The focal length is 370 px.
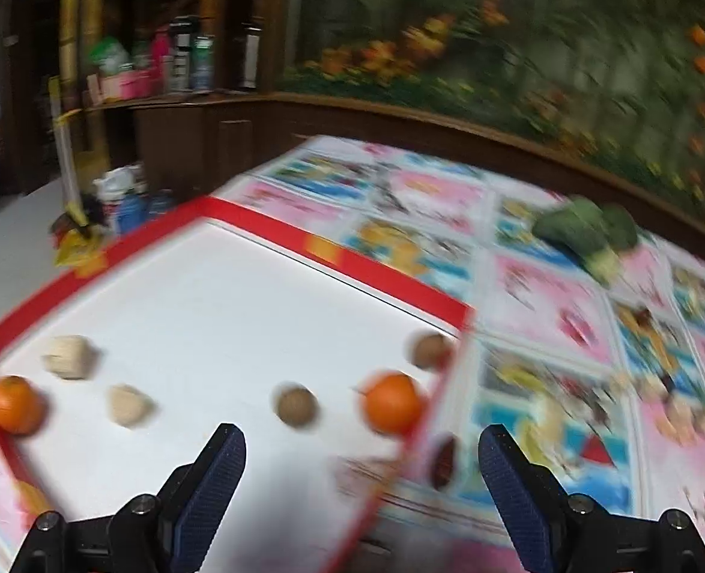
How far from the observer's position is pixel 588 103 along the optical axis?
946 millimetres

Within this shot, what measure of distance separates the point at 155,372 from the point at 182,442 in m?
0.051

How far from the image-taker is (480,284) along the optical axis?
0.313 m

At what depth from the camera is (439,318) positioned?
252mm

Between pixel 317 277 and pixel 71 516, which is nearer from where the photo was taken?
pixel 71 516

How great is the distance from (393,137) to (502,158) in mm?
362

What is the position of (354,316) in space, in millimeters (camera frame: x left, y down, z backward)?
(-1, 20, -252)

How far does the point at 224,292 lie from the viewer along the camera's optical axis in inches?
10.04

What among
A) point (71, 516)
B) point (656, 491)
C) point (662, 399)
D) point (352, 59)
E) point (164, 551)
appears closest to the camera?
point (164, 551)

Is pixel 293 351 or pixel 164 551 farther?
pixel 293 351

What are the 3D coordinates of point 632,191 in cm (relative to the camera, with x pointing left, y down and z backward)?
(-90.2, -34.3, -92.7)

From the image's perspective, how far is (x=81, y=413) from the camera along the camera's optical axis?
158mm

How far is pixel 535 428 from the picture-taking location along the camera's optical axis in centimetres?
19.6

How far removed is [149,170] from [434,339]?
1.609 meters

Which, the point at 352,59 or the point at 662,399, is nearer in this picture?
the point at 662,399

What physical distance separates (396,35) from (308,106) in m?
0.392

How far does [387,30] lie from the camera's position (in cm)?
102.7

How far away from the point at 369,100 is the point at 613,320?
1.105 m

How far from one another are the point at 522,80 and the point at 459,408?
1203 millimetres

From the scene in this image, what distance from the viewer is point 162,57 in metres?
1.283

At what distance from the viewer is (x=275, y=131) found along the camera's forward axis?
128.5cm

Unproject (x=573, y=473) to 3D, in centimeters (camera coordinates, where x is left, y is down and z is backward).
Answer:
(-13.2, 10.7, -17.0)

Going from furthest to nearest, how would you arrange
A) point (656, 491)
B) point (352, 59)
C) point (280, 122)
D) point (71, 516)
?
point (280, 122)
point (352, 59)
point (656, 491)
point (71, 516)
